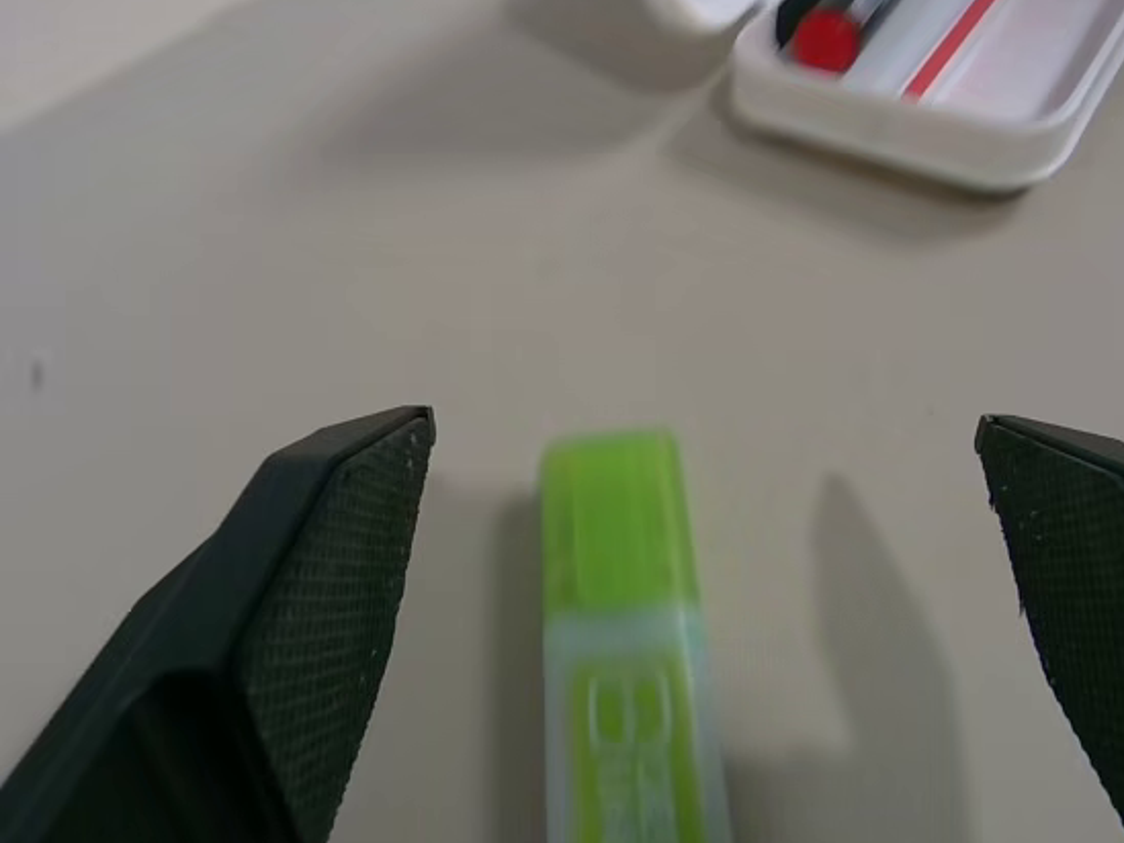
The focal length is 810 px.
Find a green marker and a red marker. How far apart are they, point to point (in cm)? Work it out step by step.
Green marker: at (635, 762), depth ≈ 10.3 cm
Red marker: at (830, 39), depth ≈ 20.3 cm
Offset in the image plane ≈ 14.4 cm
Depth offset = 20.3 - 10.3 = 10.0 cm
Straight-line distance = √(offset in the image plane² + depth offset²) = √(14.4² + 10.0²) = 17.5 cm
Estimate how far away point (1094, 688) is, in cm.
7.5
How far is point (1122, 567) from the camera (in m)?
0.073
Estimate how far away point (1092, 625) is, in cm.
7.6
